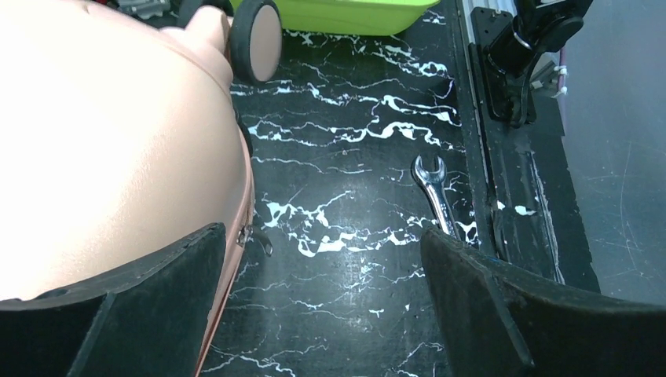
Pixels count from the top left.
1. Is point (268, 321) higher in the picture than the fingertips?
no
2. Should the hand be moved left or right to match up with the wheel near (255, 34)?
left
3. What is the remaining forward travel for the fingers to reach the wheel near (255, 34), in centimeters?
12.1
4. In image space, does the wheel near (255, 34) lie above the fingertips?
yes
